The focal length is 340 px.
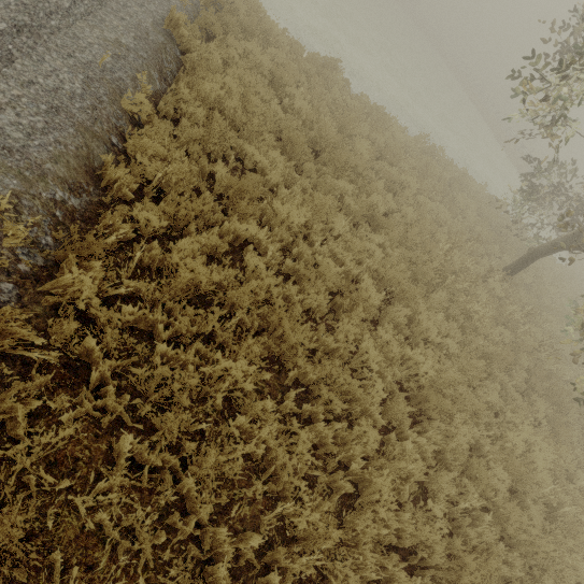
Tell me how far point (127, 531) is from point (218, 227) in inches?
163

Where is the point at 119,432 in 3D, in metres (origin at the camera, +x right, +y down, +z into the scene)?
(-1.65, 1.37, 3.30)

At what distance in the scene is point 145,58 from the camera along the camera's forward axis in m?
6.19

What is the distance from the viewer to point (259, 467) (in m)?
3.82

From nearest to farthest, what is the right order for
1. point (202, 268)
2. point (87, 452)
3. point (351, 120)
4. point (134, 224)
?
point (87, 452), point (202, 268), point (134, 224), point (351, 120)

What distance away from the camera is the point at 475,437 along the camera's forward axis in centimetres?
604

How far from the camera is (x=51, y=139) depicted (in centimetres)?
412

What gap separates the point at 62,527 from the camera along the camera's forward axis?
2725 millimetres

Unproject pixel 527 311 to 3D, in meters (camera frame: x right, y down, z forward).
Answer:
(6.96, 0.59, 9.92)

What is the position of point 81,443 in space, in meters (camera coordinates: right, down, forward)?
(-1.90, 1.38, 3.10)

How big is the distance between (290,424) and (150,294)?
7.67 feet

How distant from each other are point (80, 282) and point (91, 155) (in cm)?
198

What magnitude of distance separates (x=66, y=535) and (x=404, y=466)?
3.71m

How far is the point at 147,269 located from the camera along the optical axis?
4484 mm

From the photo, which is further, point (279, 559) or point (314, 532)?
point (314, 532)

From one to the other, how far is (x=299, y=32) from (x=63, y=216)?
49.4ft

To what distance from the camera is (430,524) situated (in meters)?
4.35

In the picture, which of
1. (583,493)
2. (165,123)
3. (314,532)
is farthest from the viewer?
(583,493)

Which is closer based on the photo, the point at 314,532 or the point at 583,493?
the point at 314,532

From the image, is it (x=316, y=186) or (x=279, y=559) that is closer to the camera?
(x=279, y=559)

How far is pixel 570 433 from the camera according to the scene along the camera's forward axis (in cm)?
738

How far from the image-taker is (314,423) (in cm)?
455
